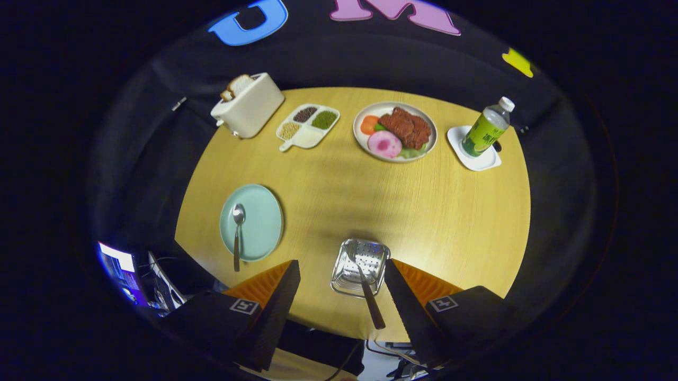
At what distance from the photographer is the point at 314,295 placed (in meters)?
0.311

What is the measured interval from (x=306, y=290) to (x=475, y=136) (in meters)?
0.528

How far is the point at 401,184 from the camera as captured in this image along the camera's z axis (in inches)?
13.90

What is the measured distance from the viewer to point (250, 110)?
404mm

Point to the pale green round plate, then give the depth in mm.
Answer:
(259, 222), 380 mm

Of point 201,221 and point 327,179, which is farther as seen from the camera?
point 201,221

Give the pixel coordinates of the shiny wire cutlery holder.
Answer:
(360, 267)

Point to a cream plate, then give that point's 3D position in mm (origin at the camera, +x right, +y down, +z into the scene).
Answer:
[394, 131], at (118, -176, 365)

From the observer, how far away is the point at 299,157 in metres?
0.425

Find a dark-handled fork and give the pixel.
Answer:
[366, 291]

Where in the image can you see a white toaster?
(248,105)

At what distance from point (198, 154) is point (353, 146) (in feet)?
3.257

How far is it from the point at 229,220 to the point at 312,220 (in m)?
0.244

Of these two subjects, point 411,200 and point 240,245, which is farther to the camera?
point 240,245

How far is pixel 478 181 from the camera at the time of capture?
321mm

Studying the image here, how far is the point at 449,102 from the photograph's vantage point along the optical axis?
1.470ft

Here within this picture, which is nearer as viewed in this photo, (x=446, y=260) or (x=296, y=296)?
(x=446, y=260)

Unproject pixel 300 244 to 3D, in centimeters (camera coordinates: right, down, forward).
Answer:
(-9.4, 11.4, 35.0)

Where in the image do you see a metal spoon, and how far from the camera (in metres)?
(237,235), 0.367 metres

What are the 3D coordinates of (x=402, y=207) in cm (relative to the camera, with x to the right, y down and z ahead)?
(11.7, 2.2, 33.6)

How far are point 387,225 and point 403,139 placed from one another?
0.718 ft

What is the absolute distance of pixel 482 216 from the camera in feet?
0.957

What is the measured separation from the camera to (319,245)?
34.2 cm
